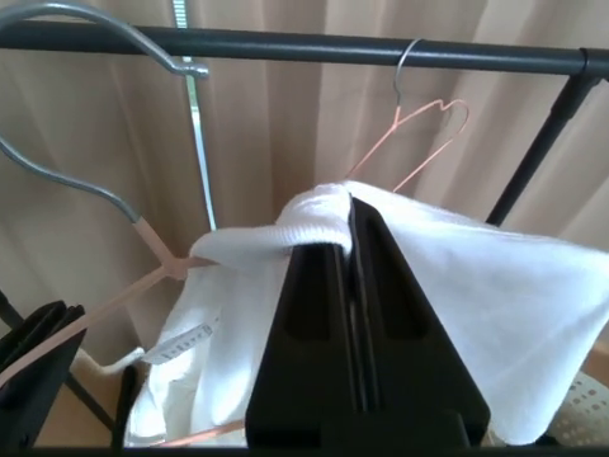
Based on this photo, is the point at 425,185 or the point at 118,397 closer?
the point at 425,185

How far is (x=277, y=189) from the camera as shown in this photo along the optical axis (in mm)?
741

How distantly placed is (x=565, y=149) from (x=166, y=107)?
2.126 ft

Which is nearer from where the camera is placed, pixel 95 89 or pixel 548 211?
pixel 95 89

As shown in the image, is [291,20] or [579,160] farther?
[579,160]

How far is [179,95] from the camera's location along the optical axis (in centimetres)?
56.1

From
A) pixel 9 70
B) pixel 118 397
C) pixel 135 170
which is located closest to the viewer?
pixel 9 70

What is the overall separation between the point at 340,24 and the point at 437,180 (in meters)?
0.348

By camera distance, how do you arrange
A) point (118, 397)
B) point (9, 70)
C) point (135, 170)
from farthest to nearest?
point (118, 397), point (135, 170), point (9, 70)

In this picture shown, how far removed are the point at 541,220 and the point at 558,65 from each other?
21.61 inches

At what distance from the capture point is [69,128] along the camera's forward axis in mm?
563

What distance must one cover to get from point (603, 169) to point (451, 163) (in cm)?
28.5

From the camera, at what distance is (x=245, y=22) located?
0.483 metres

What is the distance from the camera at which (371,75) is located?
57.0 centimetres

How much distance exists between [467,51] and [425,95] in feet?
0.771

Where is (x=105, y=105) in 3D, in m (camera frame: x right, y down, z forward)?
(-0.267, -0.164, 0.546)

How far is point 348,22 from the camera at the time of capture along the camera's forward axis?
49.6 centimetres

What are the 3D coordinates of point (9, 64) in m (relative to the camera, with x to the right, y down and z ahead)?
(-0.345, -0.192, 0.474)

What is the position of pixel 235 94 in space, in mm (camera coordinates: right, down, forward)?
(-99, -191, 581)

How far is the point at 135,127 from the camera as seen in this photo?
0.589 m

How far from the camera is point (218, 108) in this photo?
596mm

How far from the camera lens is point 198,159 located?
653 millimetres

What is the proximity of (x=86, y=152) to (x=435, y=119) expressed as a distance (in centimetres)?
52.7
